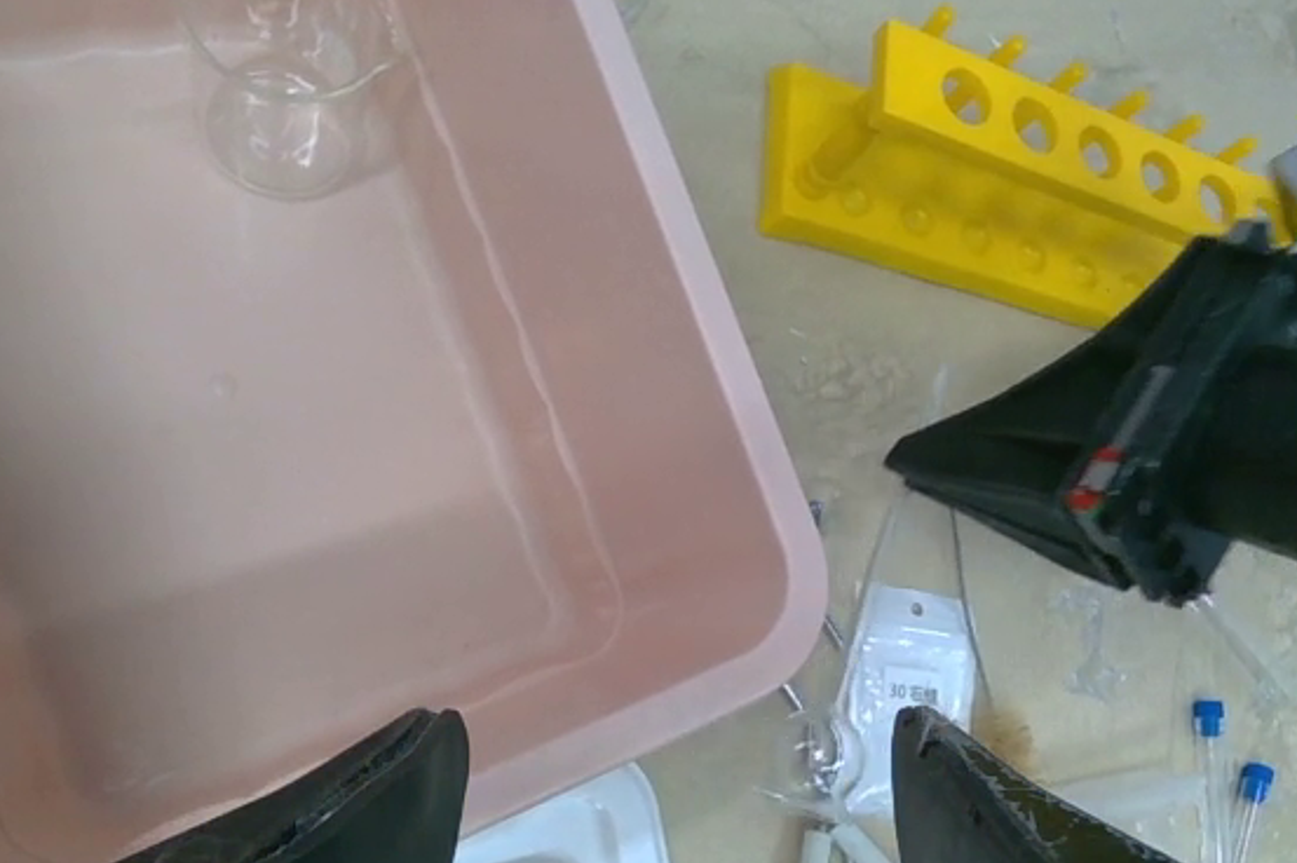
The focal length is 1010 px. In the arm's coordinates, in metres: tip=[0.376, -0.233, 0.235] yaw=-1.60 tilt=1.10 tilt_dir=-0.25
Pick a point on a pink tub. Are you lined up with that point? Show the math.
Pink tub: at (219, 470)
Where the gripper would land, going straight down: (552, 747)
Gap right in the picture: about -0.080 m
Gap up in the picture: about 0.091 m
Picture right, in the arm's axes = (cos(yaw), sin(yaw)) = (cos(-1.60), sin(-1.60)) = (-0.029, -1.000)
Picture up, in the arm's axes = (-sin(yaw), cos(yaw)) = (1.000, -0.029)
Move = gap right * picture right + gap up * picture up = -0.080 * (-0.029, -1.000) + 0.091 * (1.000, -0.029) = (0.093, 0.077) m
Target = tip + move = (0.376, -0.233) + (0.093, 0.077) = (0.469, -0.156) m
Distance to move = sqrt(0.093^2 + 0.077^2) = 0.121 m
Lined up (within 0.02 m)? 0.121 >= 0.02, so no
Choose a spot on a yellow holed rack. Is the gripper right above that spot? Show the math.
Yellow holed rack: at (890, 198)
Where the gripper would land, going straight down: (552, 747)
Gap right in the picture: about 0.169 m
Gap up in the picture: about 0.243 m
Picture right, in the arm's axes = (cos(yaw), sin(yaw)) = (cos(-1.60), sin(-1.60)) = (-0.029, -1.000)
Picture up, in the arm's axes = (-sin(yaw), cos(yaw)) = (1.000, -0.029)
Move = gap right * picture right + gap up * picture up = 0.169 * (-0.029, -1.000) + 0.243 * (1.000, -0.029) = (0.238, -0.176) m
Target = tip + move = (0.376, -0.233) + (0.238, -0.176) = (0.614, -0.409) m
Distance to move = sqrt(0.238^2 + (-0.176)^2) = 0.296 m
Lined up (within 0.02 m)? 0.296 >= 0.02, so no
